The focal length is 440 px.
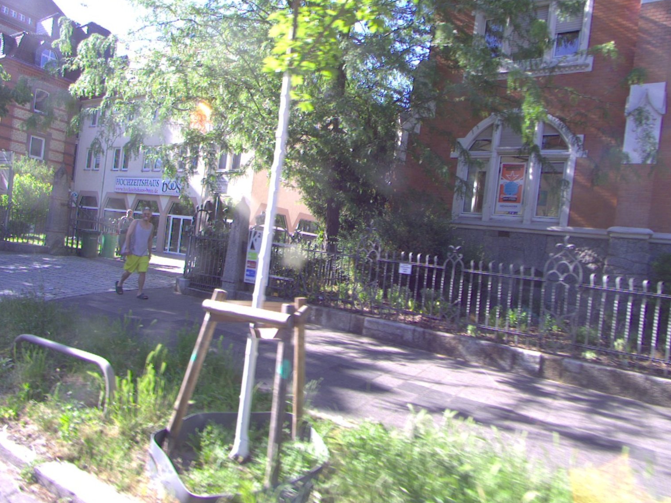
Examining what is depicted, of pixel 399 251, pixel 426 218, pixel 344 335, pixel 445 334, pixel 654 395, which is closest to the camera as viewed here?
pixel 654 395

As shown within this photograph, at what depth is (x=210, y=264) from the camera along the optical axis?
31.5 ft

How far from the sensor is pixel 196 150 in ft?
29.8

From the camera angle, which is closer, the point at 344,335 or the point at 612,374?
the point at 612,374

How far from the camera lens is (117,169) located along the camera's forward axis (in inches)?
1205

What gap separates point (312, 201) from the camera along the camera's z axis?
51.3 ft

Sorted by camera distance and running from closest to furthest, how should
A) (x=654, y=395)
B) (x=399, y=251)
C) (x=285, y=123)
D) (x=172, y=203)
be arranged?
(x=285, y=123) → (x=654, y=395) → (x=399, y=251) → (x=172, y=203)

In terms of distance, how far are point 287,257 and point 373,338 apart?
9.37 feet

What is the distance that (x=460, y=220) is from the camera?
12.3 meters

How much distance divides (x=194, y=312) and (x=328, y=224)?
6.00 meters

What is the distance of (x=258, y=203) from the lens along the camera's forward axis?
24.0 metres

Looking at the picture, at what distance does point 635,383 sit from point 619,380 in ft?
0.52

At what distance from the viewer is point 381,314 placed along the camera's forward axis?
23.7 feet

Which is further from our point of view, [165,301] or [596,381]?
[165,301]

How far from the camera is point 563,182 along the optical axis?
35.1 feet

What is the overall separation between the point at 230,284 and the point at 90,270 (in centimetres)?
556

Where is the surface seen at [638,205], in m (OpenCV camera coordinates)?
(6.77, -1.00, 9.61)

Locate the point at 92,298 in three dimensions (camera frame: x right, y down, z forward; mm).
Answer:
(-4548, 852, 8264)

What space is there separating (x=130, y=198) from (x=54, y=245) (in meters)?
15.4

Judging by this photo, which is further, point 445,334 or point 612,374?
point 445,334

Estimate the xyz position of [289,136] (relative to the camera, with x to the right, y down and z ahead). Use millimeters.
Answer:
(-307, -742, 2958)

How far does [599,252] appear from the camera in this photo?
10472 mm

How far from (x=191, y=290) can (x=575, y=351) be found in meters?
7.28
